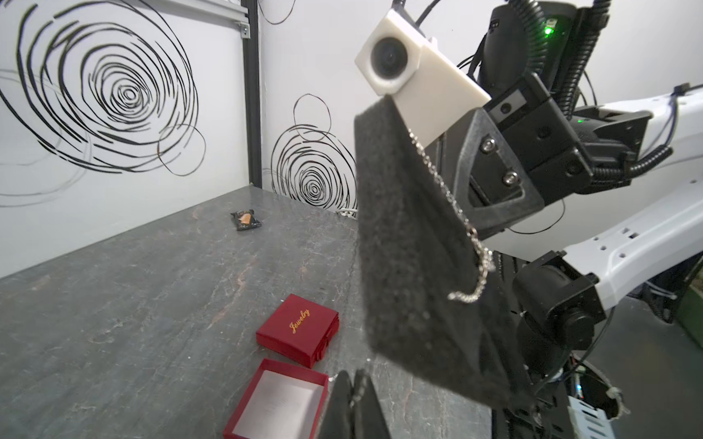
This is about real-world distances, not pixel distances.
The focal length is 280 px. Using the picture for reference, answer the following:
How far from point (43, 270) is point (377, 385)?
0.55 m

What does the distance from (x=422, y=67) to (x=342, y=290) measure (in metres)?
0.38

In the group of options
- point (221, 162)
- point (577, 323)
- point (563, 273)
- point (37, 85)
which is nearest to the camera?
point (577, 323)

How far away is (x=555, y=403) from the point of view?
1.112 ft

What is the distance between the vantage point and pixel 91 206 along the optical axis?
535 mm

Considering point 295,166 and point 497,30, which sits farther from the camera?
point 295,166

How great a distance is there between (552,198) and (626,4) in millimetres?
540

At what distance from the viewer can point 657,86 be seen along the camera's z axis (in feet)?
1.51

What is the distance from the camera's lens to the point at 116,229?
582mm

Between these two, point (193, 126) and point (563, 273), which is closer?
point (563, 273)

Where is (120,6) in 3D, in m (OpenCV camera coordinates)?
(-0.411, -0.356, 0.498)

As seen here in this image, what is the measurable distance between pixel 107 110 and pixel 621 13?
0.91 m

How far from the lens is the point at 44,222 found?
0.48m

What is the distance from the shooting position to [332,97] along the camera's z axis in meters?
0.71

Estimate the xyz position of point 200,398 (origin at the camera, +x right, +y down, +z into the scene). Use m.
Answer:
(-0.169, 0.188, 0.306)

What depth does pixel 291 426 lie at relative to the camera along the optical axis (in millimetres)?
292

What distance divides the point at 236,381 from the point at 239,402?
5.0 centimetres

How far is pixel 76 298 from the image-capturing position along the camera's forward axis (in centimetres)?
40.5

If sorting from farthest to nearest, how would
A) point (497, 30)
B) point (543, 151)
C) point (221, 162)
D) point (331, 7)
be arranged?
1. point (221, 162)
2. point (331, 7)
3. point (497, 30)
4. point (543, 151)

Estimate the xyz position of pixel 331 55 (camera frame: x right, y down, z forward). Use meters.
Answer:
(-0.048, -0.375, 0.678)

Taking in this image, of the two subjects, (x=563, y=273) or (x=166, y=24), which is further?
(x=166, y=24)

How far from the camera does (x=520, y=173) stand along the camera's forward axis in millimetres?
155

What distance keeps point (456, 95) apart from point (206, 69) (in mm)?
700
